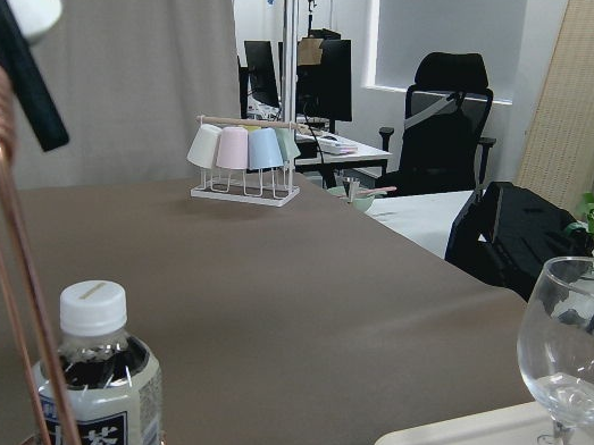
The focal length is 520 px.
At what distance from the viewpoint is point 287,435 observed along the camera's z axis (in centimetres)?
47.5

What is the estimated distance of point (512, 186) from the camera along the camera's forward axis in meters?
0.991

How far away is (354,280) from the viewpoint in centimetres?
79.5

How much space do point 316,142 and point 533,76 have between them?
5.083 feet

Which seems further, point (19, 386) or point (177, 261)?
point (177, 261)

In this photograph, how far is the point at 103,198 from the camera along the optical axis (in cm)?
118.3

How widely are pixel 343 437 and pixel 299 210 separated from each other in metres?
0.692

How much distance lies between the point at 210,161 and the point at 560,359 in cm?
93.1

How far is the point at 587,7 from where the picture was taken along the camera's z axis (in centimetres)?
254.1

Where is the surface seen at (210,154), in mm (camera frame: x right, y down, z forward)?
(-191, -150, 1156)

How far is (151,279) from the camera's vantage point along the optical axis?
30.73 inches

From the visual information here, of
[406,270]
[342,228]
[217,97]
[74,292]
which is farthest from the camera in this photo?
[217,97]

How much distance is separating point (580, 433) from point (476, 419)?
94 mm

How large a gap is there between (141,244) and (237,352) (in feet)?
1.270

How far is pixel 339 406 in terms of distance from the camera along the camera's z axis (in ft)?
1.690

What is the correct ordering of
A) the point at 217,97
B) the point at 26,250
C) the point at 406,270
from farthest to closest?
the point at 217,97
the point at 406,270
the point at 26,250

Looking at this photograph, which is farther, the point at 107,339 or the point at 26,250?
the point at 107,339

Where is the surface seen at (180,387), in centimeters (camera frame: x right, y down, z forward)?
(-12.0, 17.0, 53.6)

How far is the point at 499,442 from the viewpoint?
0.475m

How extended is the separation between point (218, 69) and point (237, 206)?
3.120 feet

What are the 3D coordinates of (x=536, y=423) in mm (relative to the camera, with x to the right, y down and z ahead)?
(224, 188, 500)

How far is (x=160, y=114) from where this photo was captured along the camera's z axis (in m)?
1.886
